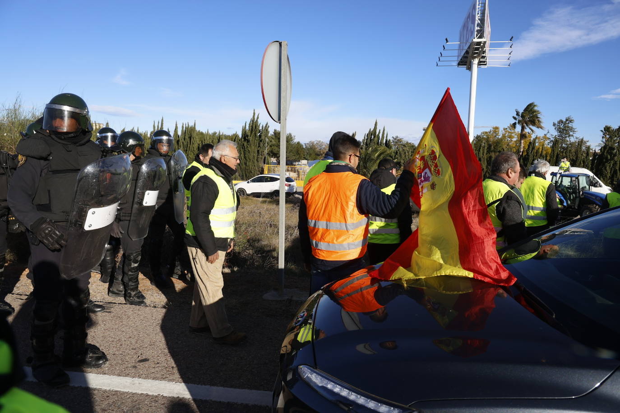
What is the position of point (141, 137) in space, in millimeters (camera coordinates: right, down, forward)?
(-2330, -954, 5887)

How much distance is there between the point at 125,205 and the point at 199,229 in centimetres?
214

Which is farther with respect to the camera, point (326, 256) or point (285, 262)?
point (285, 262)

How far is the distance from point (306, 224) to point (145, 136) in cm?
2938

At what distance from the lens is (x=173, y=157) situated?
6055 millimetres

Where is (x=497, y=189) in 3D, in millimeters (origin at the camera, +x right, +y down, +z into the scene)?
(1886, -175, 4281)

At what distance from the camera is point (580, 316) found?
2.01 m

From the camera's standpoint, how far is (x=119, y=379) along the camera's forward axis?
3184 mm

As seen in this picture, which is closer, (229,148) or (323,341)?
(323,341)

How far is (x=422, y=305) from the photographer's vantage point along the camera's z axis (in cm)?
225

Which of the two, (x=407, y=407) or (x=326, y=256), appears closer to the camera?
(x=407, y=407)

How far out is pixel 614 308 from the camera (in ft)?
6.75

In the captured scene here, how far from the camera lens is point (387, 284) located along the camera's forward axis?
8.79 ft

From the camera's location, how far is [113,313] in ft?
14.9

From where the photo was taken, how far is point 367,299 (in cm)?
246

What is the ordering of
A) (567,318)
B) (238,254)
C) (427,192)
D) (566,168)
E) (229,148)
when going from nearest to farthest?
(567,318) → (427,192) → (229,148) → (238,254) → (566,168)

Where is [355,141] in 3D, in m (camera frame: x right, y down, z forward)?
(0.36, -0.51, 3.38)

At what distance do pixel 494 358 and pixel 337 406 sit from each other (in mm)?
665

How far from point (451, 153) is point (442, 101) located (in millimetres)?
418

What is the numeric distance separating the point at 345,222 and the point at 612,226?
182cm

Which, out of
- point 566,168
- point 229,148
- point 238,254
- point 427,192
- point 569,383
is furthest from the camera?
point 566,168

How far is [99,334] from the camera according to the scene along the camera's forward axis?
3.97 metres

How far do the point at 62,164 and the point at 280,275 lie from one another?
256 centimetres
